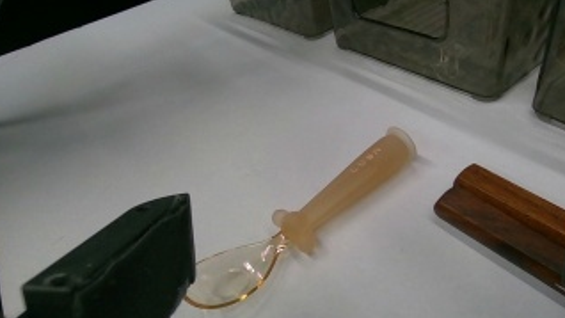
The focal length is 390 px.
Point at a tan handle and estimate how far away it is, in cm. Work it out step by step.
Position in the image: (382, 160)
Edges: (287, 235), (413, 143)
Size in the image = √((413 - 287)² + (235 - 143)²) = 156 px
Physical size ≈ 7.8 cm
Depth = focal length · physical size / size in the image = 390 · 7.8 / 156 = 19.5 cm
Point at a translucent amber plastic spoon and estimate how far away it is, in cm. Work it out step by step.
Position in the image: (233, 272)
Edges: (188, 303), (414, 146)
Size in the image = √((414 - 188)² + (303 - 146)²) = 275 px
Physical size ≈ 12.9 cm
Depth = focal length · physical size / size in the image = 390 · 12.9 / 275 = 18.3 cm
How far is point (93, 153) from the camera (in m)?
0.269
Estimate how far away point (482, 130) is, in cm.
21.3
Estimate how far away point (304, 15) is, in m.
0.323
